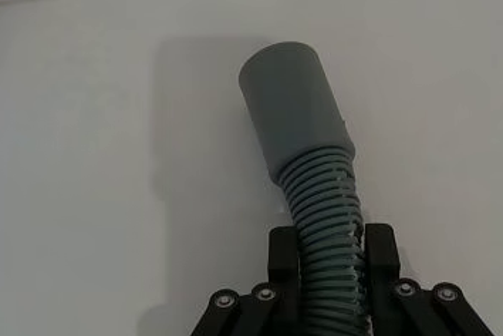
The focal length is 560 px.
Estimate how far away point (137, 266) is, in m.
0.163
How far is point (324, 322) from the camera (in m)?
0.151
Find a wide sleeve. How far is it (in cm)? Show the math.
Position in the image: (296, 108)
Endpoints: (251, 122), (332, 94)
Span in the image = √((332 − 251)² + (122 − 94)²) = 86 px
Actual span ≈ 2.6 cm
Depth = focal length × actual span ÷ span in the image = 560 × 2.6 ÷ 86 = 16.9 cm
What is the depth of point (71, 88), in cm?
18.2
